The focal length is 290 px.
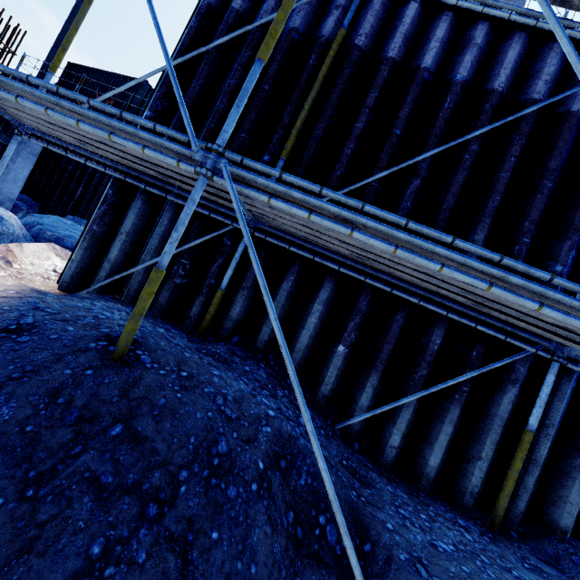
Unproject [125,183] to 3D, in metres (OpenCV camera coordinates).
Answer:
(-2.47, -1.60, 4.36)

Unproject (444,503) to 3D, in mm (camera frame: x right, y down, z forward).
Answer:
(1799, 2485, 3377)

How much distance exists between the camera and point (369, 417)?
12.0ft

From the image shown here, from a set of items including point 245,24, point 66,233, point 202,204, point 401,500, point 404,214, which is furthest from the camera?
point 66,233

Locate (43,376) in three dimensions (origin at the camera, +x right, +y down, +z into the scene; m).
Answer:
(-1.69, 0.59, 1.98)

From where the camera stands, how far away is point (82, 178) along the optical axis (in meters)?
13.7

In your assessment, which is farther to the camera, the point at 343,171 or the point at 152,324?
the point at 343,171

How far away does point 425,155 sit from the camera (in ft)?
12.5

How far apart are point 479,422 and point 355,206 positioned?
3170mm

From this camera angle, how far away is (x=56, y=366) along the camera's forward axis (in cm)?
208

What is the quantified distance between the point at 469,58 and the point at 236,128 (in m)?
3.35

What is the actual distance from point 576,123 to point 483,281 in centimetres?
352

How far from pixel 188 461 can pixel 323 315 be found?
2.34 m

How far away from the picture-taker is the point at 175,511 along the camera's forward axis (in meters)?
1.70

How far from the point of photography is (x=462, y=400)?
350 centimetres

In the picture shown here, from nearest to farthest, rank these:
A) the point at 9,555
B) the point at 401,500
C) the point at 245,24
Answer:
the point at 9,555 < the point at 401,500 < the point at 245,24

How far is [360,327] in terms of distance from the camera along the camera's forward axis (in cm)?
376

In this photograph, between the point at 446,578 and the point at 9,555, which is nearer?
the point at 9,555

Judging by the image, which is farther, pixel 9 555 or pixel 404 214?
pixel 404 214

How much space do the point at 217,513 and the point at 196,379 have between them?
1.03m

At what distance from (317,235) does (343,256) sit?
2.36ft

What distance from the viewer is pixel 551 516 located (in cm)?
332

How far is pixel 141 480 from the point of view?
1736 millimetres
